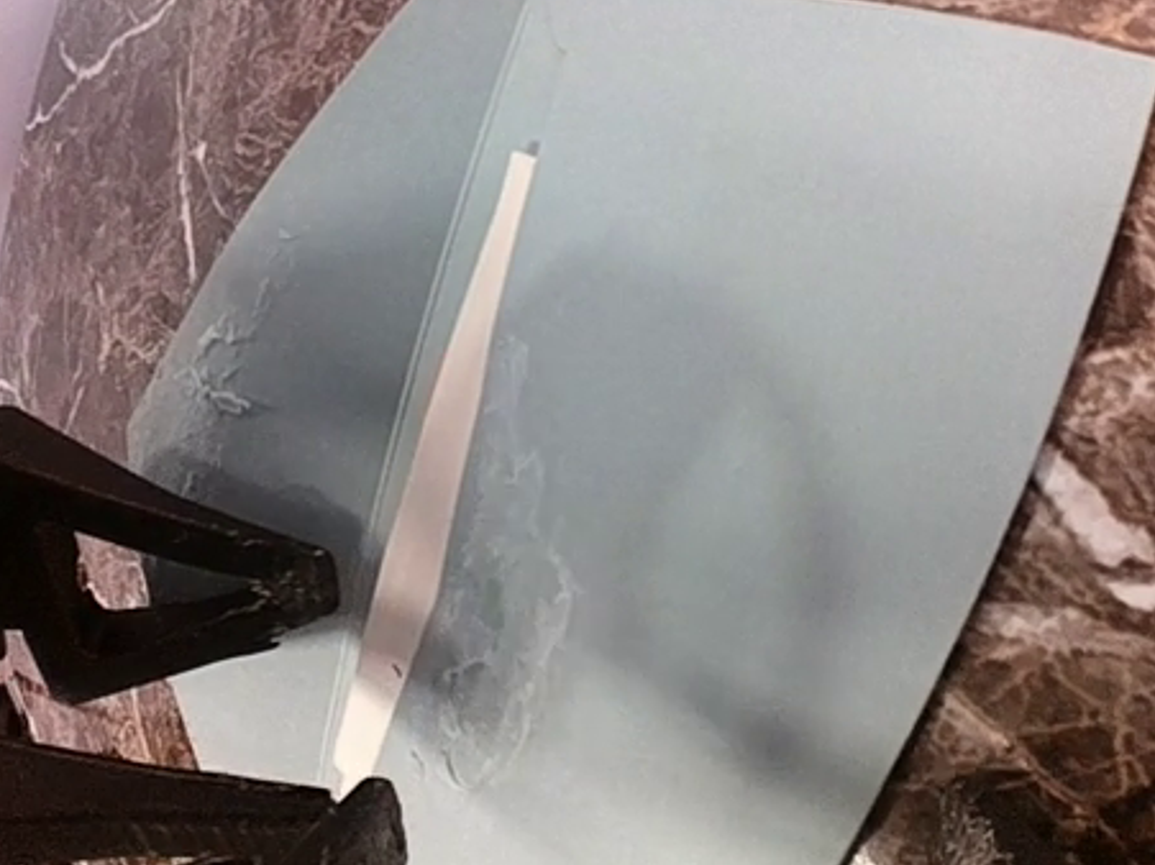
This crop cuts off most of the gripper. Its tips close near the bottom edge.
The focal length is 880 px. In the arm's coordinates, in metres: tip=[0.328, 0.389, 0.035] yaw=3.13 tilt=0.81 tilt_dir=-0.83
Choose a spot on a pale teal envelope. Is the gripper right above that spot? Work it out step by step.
Pale teal envelope: pixel (818, 236)
Spot straight below the gripper: (755, 779)
Offset right in the image ≈ 0.010 m
Offset up in the image ≈ 0.072 m
Image right, in the arm's axes = (cos(yaw), sin(yaw)) = (cos(3.13), sin(3.13)) = (-1.000, 0.012)
Image up, in the arm's axes = (-sin(yaw), cos(yaw)) = (-0.012, -1.000)
Move = offset right × image right + offset up × image up = 0.010 × (-1.000, 0.012) + 0.072 × (-0.012, -1.000) = (-0.011, -0.072) m
Target = tip + move = (0.328, 0.389) + (-0.011, -0.072) = (0.317, 0.317) m
Distance to move = √((-0.011)² + (-0.072)²) = 0.073 m
Lined up (within 0.02 m)? 0.073 ≥ 0.02, so no
